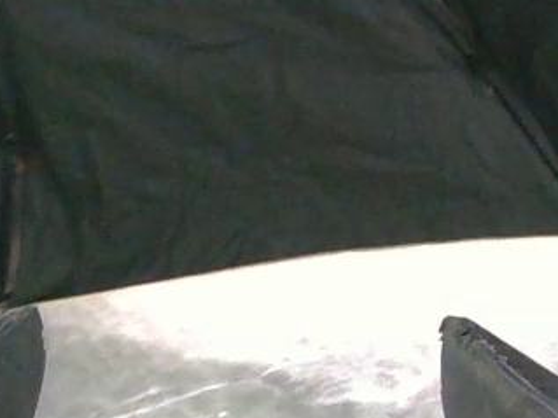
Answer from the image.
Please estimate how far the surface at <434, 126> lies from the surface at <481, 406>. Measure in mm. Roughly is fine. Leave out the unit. 407
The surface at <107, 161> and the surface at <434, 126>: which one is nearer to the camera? surface at <434, 126>
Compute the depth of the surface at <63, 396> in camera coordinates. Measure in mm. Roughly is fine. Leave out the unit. 571
